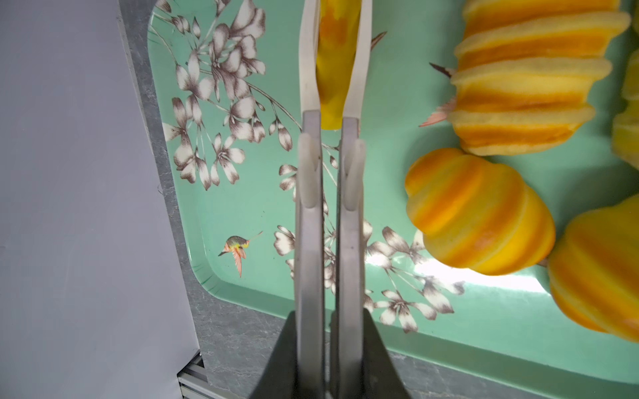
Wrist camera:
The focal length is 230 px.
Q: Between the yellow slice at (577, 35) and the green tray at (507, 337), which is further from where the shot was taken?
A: the green tray
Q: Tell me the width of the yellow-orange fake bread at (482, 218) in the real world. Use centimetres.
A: 6.1 cm
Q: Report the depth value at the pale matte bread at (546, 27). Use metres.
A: 0.100 m
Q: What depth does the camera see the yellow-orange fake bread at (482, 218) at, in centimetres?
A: 12.2 cm
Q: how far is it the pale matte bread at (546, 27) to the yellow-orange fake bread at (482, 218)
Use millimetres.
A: 86 mm
